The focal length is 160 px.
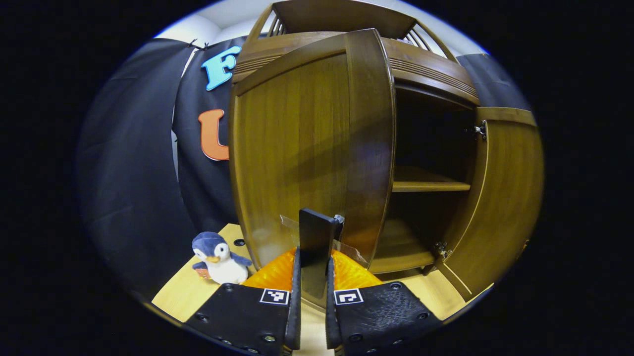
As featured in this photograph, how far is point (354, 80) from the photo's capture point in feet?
0.385

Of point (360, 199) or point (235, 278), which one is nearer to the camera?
point (360, 199)

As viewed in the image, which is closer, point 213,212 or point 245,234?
point 245,234

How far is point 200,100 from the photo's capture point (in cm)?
54.7

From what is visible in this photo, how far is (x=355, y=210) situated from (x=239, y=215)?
24.0 cm

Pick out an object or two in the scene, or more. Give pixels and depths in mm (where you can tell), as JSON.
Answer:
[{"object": "penguin toy", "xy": [218, 259], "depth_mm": 271}, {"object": "dark handle", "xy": [317, 242]}]

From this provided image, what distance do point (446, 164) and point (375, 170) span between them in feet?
1.217

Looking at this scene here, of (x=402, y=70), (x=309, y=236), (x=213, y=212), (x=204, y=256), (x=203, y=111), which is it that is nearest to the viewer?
(x=309, y=236)

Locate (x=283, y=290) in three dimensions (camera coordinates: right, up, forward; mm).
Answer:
(-19, -74, 68)

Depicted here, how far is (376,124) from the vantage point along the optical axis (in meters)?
0.120

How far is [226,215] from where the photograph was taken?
28.68 inches

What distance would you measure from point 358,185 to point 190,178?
2.766ft

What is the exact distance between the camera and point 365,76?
110mm

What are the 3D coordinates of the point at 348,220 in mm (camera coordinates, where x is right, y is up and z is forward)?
(33, -49, 154)

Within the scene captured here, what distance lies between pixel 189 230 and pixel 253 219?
661mm

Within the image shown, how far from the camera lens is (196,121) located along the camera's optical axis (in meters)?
0.567

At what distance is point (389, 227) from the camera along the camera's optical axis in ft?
1.775

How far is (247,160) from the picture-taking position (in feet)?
0.779
